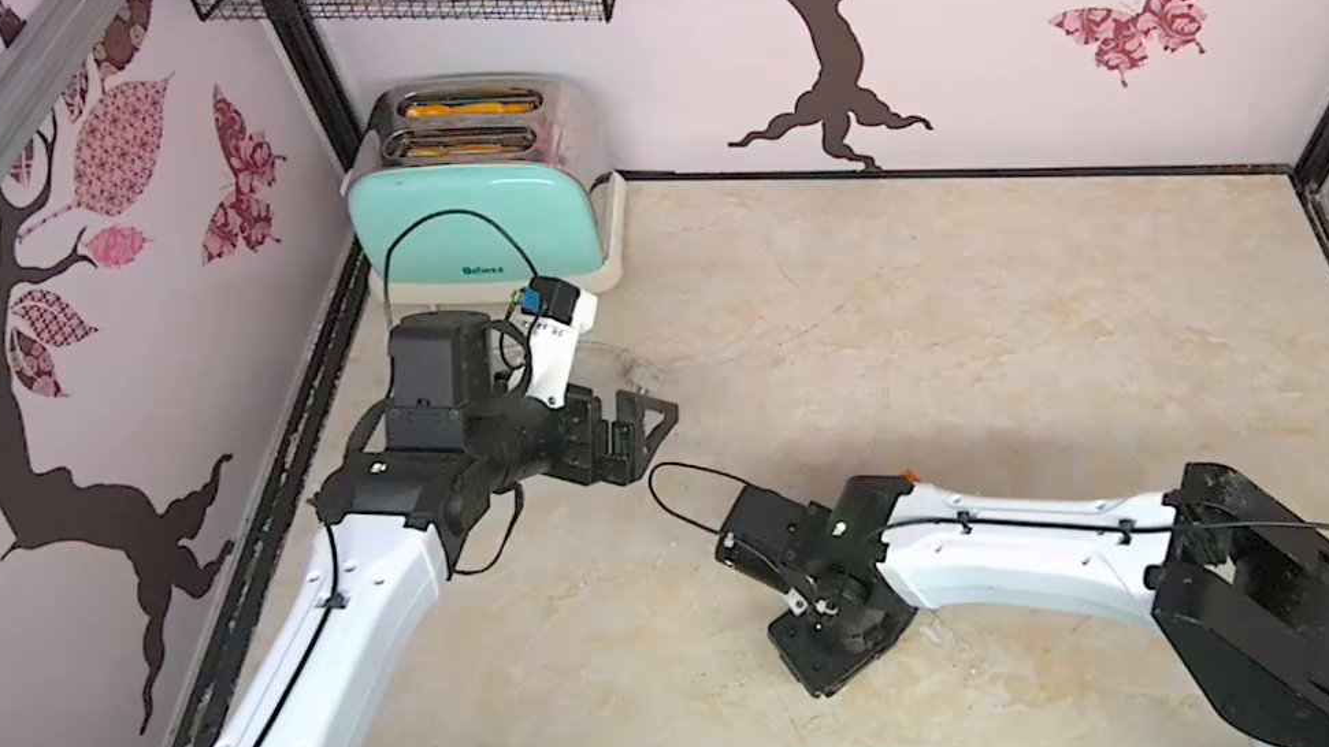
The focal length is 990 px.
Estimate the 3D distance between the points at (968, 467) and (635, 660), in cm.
36.8
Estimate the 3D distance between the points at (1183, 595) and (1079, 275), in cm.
69.7
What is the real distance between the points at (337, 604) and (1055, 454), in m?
0.692
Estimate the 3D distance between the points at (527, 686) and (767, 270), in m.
0.505
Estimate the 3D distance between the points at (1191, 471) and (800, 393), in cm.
56.1
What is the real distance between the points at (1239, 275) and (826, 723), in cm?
68.5
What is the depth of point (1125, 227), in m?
1.189
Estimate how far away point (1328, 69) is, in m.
1.183
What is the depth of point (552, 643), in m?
0.879
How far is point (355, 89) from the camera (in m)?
1.177
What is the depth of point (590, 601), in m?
0.903
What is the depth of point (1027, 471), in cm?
98.1
